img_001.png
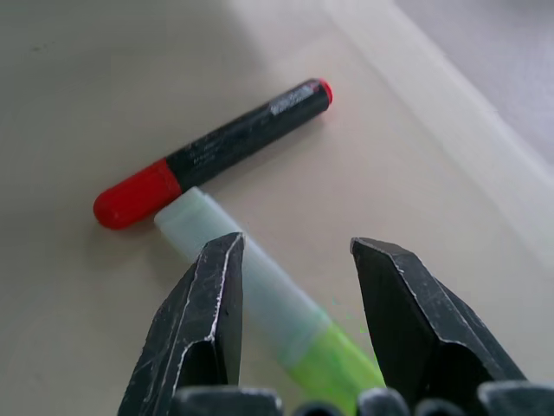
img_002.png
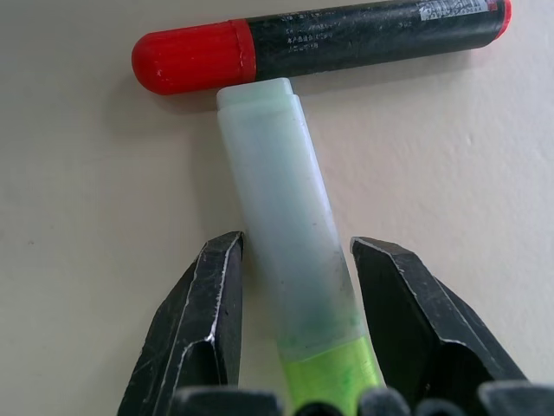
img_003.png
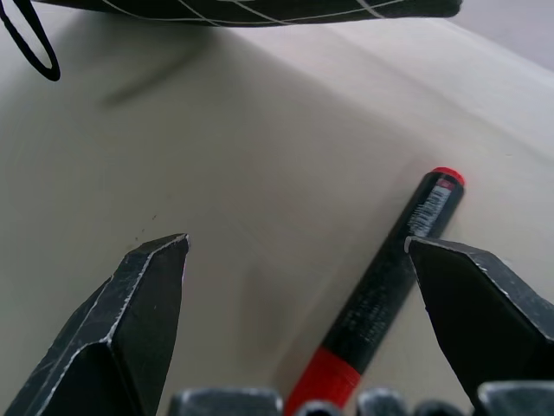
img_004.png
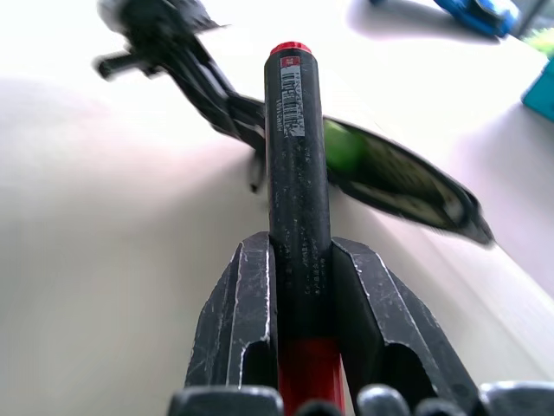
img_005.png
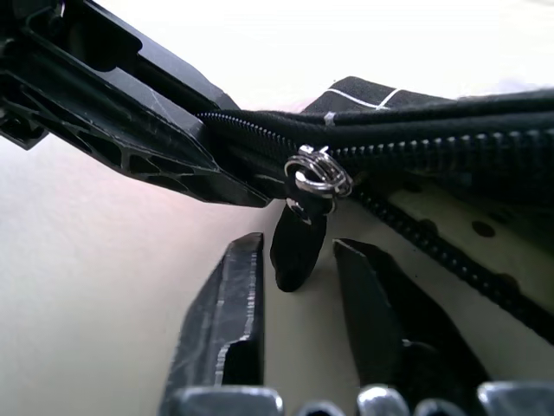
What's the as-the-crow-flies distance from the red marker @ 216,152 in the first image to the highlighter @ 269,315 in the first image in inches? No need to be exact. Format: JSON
{"answer_in": 3}
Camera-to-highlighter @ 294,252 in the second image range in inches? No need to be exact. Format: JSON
{"answer_in": 4}
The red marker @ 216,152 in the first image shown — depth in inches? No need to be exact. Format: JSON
{"answer_in": 6}
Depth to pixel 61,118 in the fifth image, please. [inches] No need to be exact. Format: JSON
{"answer_in": 3}
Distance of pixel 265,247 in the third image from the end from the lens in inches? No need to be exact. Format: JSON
{"answer_in": 5}
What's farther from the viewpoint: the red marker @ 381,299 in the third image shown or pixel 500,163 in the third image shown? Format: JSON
{"answer": "pixel 500,163 in the third image shown"}
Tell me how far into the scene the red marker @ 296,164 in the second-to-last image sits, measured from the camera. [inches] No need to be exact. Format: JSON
{"answer_in": 4}
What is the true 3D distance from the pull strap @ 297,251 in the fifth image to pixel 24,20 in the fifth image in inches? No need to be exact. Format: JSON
{"answer_in": 3}
